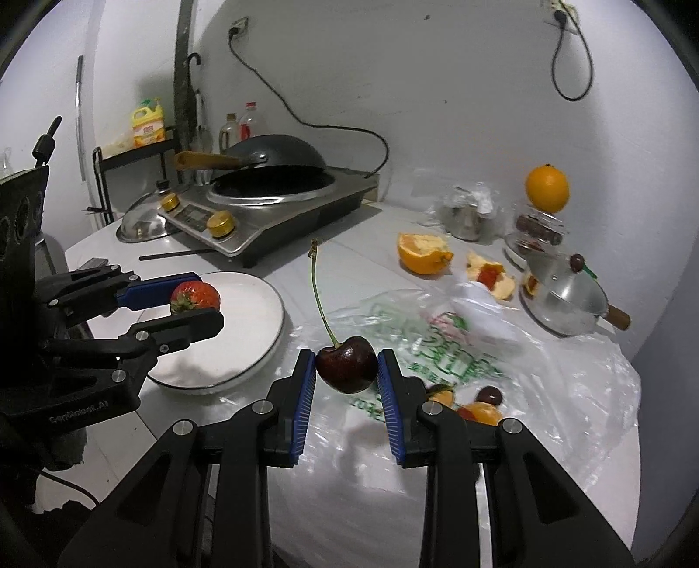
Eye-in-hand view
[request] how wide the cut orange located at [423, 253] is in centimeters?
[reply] 8 cm
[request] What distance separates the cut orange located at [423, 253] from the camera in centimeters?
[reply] 38 cm
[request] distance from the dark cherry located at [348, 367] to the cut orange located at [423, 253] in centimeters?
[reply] 31 cm
